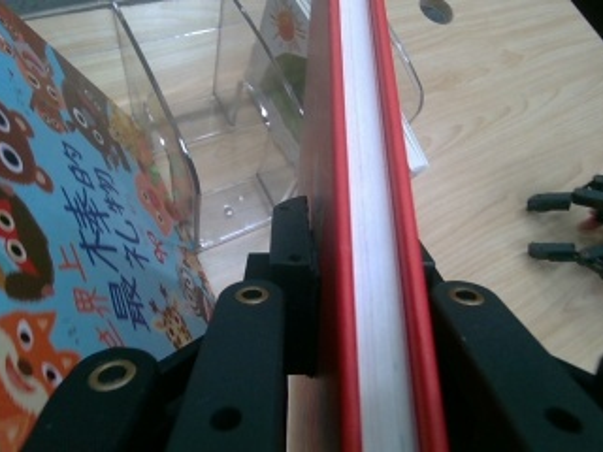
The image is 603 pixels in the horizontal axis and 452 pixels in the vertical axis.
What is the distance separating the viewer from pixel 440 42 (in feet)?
1.697

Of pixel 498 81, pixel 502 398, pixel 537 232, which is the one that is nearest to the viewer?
pixel 502 398

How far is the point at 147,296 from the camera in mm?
204

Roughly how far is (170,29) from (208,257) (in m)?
0.189

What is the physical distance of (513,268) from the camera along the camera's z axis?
422mm

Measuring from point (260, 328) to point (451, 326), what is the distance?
0.031m

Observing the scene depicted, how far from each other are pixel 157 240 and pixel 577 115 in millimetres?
549

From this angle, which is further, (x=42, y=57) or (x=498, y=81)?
(x=498, y=81)

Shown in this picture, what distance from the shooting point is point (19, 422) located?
0.097 m

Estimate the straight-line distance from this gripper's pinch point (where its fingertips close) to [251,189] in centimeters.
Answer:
27.1

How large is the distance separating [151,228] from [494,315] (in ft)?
0.757

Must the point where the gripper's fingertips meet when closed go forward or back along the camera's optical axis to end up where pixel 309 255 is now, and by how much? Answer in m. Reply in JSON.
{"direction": "back", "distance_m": 0.027}

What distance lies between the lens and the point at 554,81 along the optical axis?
548mm

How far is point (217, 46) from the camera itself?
1.173ft

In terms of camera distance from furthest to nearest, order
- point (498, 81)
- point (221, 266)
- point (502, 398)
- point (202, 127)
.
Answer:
point (498, 81), point (202, 127), point (221, 266), point (502, 398)

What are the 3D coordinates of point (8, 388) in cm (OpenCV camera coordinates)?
(-7.3, 4.0, 9.9)

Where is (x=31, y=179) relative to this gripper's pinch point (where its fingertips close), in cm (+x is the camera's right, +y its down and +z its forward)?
(-11.1, -2.0, 4.1)

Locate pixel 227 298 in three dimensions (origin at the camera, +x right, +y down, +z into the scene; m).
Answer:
(-0.014, 0.013, 0.075)

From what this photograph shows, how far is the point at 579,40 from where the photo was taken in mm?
596

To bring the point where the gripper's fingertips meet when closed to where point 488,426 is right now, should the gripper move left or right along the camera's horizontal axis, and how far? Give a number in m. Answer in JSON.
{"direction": "right", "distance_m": 0.017}

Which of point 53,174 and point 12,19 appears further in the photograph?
point 12,19

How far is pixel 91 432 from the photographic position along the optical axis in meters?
0.049

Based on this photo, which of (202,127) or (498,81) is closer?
(202,127)

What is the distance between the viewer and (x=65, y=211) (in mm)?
166

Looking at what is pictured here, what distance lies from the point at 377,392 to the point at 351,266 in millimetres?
21

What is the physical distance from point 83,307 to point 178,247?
0.487 feet

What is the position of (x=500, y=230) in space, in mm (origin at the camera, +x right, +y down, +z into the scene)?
(209, 5, 435)
